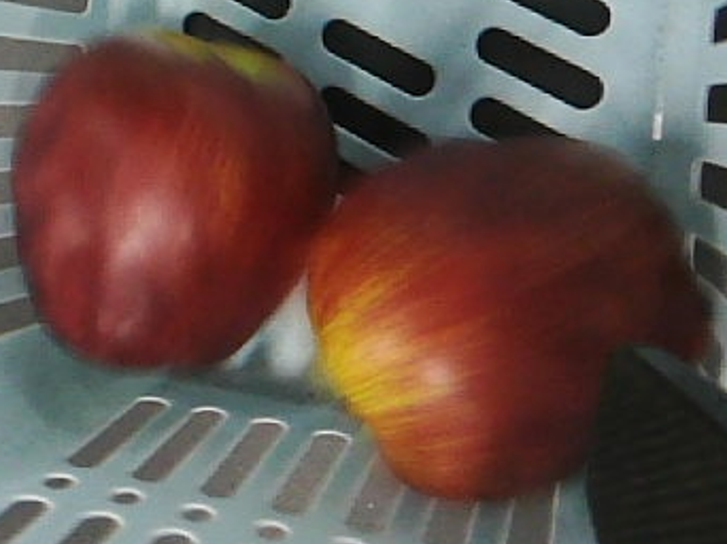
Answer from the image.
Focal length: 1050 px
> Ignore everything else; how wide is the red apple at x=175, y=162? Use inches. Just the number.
2.8
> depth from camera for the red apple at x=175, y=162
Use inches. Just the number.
8.7
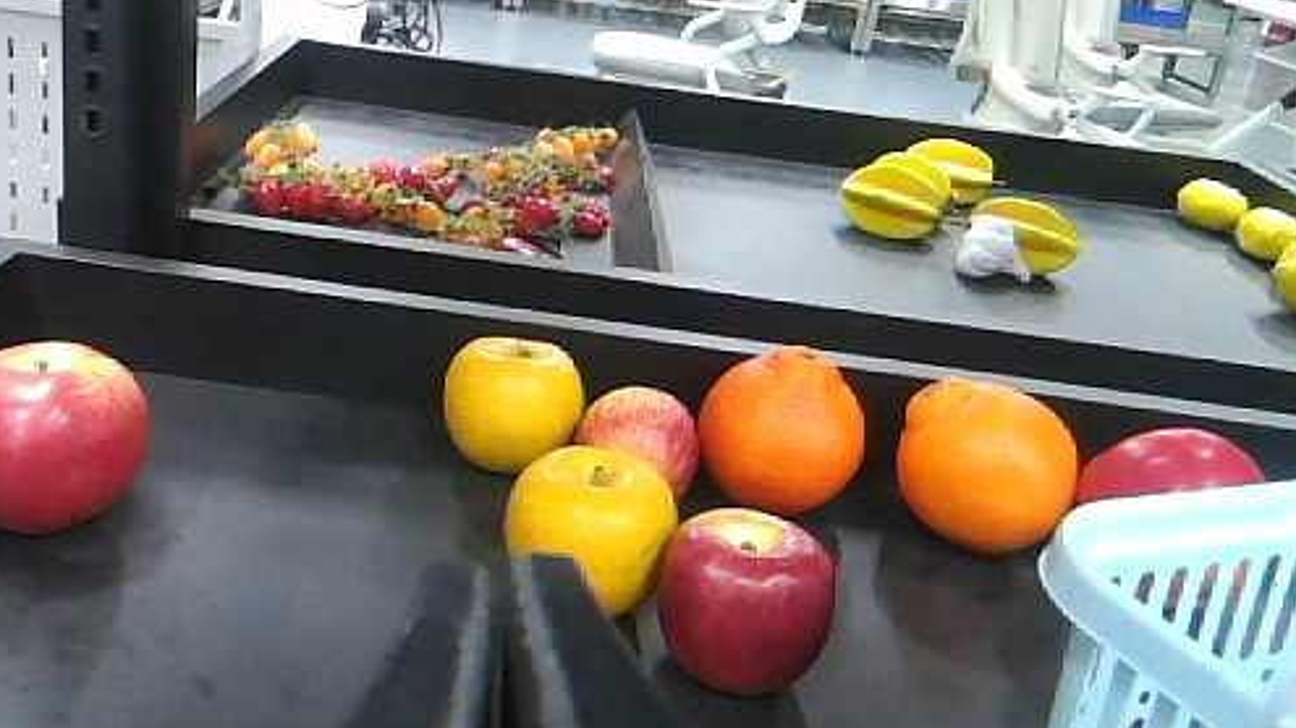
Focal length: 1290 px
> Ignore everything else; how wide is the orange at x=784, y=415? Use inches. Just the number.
3.7
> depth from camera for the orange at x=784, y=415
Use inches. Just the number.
28.5
